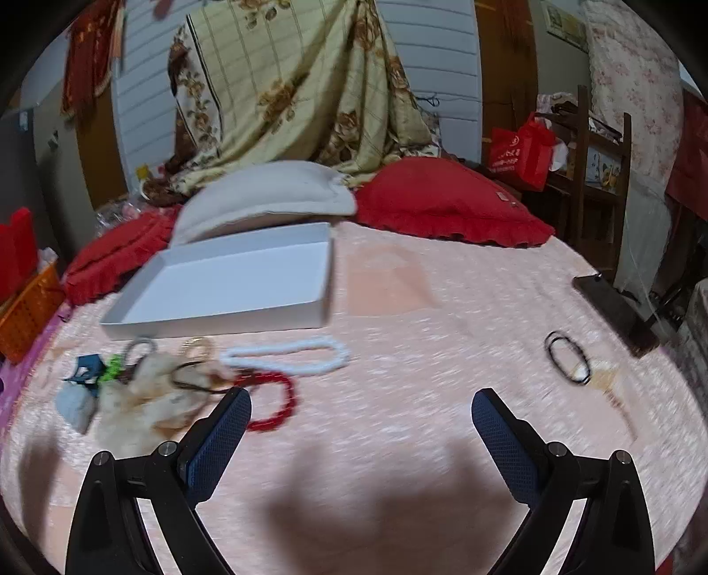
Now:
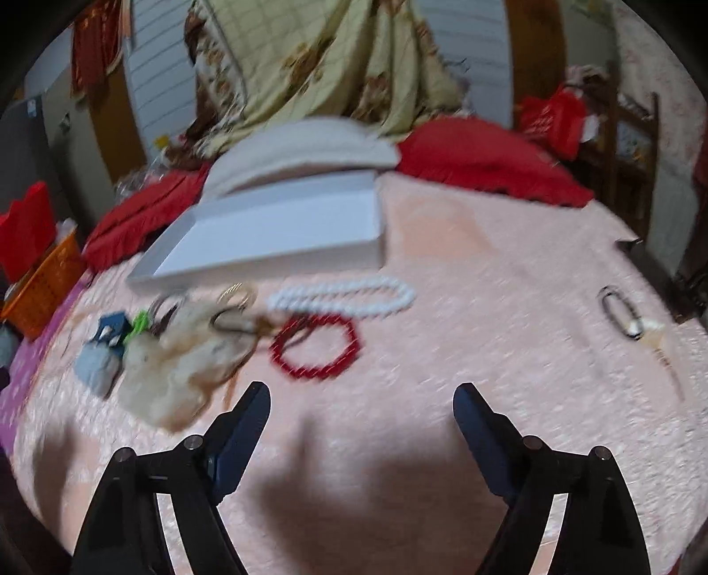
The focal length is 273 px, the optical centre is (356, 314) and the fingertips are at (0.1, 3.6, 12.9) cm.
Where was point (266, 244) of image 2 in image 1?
[224, 297]
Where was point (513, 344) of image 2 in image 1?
[442, 400]
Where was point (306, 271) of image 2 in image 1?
[256, 329]
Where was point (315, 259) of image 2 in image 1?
[264, 317]
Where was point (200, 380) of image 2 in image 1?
[163, 426]
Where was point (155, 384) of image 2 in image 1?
[126, 428]
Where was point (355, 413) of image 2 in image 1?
[288, 463]
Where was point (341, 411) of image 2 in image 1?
[277, 460]
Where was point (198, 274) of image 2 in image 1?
[163, 324]
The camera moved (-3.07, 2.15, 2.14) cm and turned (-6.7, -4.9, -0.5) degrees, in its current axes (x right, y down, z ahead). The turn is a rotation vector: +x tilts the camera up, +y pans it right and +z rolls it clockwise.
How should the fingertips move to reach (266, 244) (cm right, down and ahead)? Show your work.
Match in image 1: (224, 297)
Lens distortion: too large to triangulate
Depth: about 28.8 cm
Right of the camera: about -10.1 cm
Down from the camera: about -7.9 cm
Offset = (right, down, depth) - fingertips = (-10.1, -7.9, 28.8) - (0.1, 3.6, 12.9) = (-10.2, -11.5, 15.9) cm
Between the fingers? no
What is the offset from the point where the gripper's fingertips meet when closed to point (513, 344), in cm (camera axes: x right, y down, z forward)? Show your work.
Match in image 1: (442, 400)
Lens distortion: too large to triangulate
Depth: about 16.8 cm
Right of the camera: about 11.0 cm
Down from the camera: about 2.1 cm
Offset = (right, down, depth) - fingertips = (11.0, 2.1, 16.8) - (0.1, 3.6, 12.9) = (10.9, -1.5, 3.9) cm
Between the fingers? no
